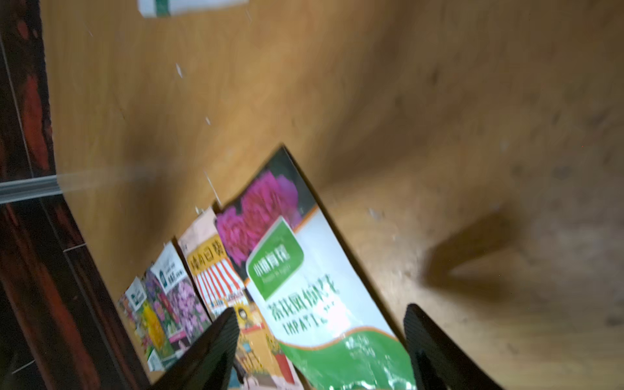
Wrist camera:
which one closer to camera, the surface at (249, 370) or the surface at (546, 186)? The surface at (546, 186)
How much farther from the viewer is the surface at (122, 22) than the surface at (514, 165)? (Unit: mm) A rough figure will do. Around 127 mm
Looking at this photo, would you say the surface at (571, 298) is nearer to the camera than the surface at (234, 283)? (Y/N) Y
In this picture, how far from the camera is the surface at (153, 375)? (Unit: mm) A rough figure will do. Around 61 mm
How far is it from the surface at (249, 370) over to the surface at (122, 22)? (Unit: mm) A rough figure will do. Around 337 mm
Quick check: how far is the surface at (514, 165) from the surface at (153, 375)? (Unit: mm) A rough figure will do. Around 127 mm
